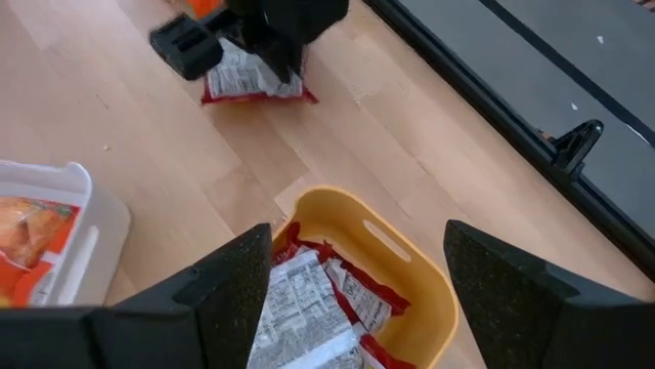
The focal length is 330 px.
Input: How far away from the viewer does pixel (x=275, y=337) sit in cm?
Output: 19.5 centimeters.
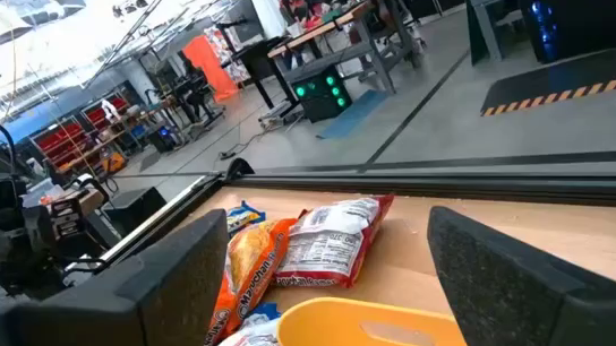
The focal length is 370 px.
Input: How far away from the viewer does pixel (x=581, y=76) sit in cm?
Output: 211.1 centimeters.
